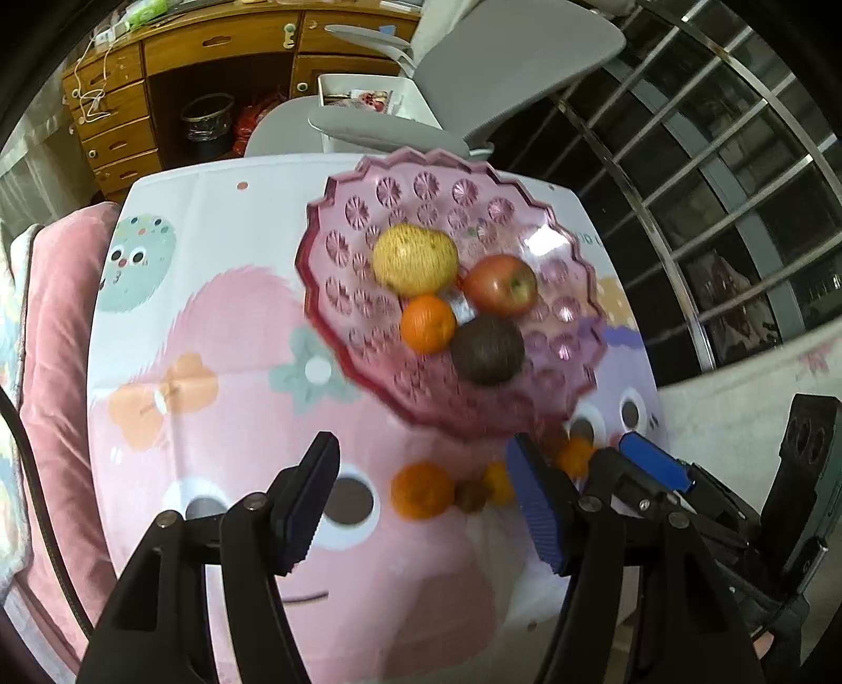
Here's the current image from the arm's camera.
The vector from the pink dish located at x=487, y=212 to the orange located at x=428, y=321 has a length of 162 mm.
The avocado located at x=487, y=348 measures 53 mm across.
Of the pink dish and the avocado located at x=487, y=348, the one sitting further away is the pink dish.
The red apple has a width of 60 mm.
